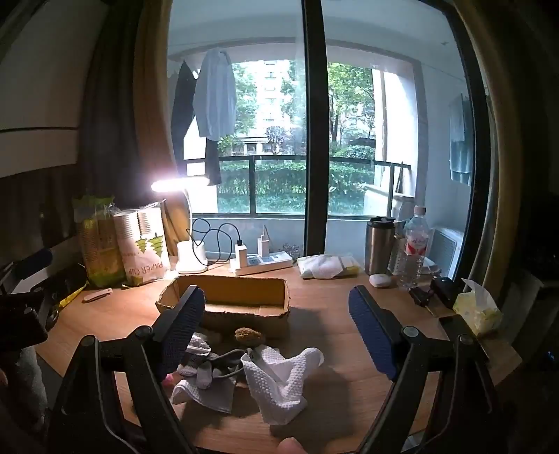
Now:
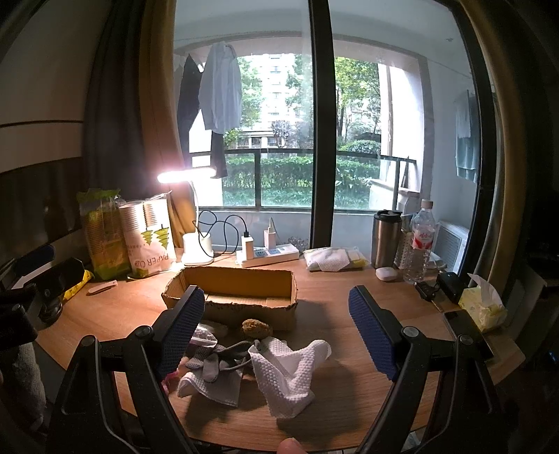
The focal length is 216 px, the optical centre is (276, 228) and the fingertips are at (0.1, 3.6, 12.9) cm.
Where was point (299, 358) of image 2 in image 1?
[291, 366]
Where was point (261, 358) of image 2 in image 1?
[254, 366]
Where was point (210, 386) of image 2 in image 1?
[203, 393]
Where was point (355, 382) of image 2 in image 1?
[349, 389]
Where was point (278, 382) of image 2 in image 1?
[271, 390]
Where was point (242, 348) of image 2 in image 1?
[235, 356]
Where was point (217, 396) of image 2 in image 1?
[211, 403]
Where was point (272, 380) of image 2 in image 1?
[264, 388]
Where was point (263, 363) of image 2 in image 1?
[256, 371]
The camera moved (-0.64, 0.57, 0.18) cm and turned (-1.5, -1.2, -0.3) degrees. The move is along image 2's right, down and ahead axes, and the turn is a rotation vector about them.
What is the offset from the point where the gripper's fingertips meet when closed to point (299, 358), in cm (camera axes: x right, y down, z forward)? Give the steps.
Match in image 1: (291, 366)
Lens distortion: too large to triangulate
Estimated depth ≈ 26.2 cm
Right of the camera ≈ 3.2 cm
Down from the camera ≈ 18.4 cm
Offset = (right, down, depth) − fingertips = (3.2, 18.4, 26.2) − (0.1, 3.6, 12.9) = (3.1, 14.8, 13.3) cm
Between the fingers? no
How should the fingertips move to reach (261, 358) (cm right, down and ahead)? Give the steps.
Match in image 1: (254, 366)
Lens distortion: too large to triangulate
Estimated depth ≈ 25.0 cm
Right of the camera ≈ -1.9 cm
Down from the camera ≈ 17.4 cm
Offset = (right, down, depth) − fingertips = (-1.9, 17.4, 25.0) − (0.1, 3.6, 12.9) = (-2.0, 13.8, 12.1) cm
Between the fingers? no
